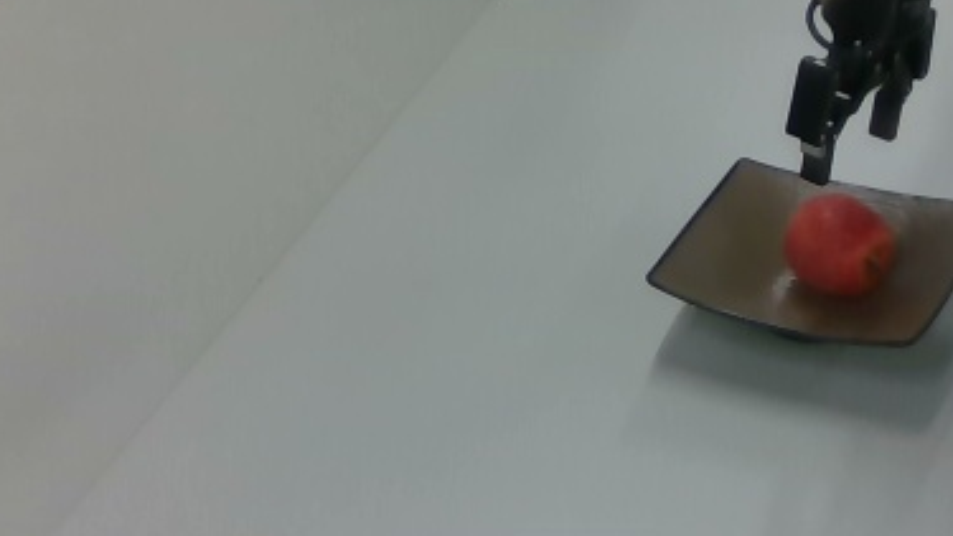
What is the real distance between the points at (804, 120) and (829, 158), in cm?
3.7
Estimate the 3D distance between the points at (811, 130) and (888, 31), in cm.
8.5
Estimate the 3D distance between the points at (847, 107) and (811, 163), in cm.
5.0
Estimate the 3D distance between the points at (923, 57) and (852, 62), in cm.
10.8
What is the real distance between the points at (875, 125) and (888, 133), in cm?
1.2
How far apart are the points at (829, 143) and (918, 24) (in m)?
0.104
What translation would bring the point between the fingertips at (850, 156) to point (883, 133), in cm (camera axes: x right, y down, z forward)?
3.1, -2.0, 2.2
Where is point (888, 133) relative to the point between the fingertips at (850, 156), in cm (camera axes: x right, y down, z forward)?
3.4, -2.0, 1.9
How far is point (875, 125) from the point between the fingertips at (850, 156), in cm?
4.4
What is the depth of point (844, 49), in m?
1.098
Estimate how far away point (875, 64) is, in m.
1.110
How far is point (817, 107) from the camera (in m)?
1.096
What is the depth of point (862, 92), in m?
1.115
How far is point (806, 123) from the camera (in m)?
1.116
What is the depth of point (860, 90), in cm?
111.2
